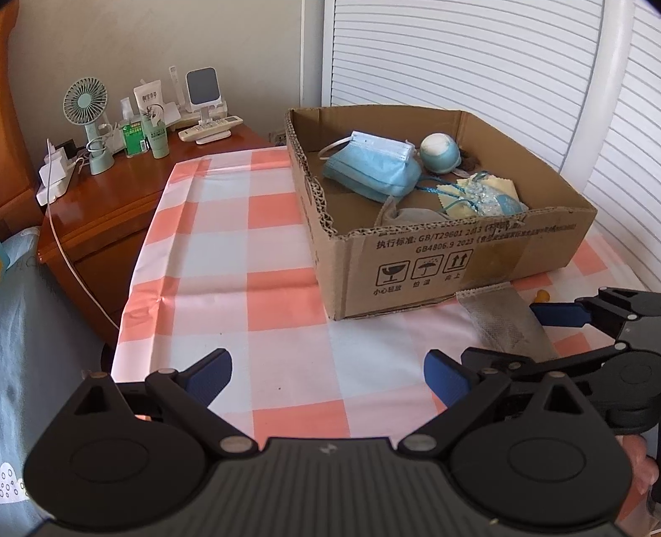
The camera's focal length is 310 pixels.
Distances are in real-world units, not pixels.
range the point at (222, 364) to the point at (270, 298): 10 cm
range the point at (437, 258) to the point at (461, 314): 6 cm
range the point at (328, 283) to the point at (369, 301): 3 cm
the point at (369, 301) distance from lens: 20 cm
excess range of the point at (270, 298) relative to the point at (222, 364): 10 cm
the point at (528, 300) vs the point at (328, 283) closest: the point at (328, 283)
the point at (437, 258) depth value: 18 cm
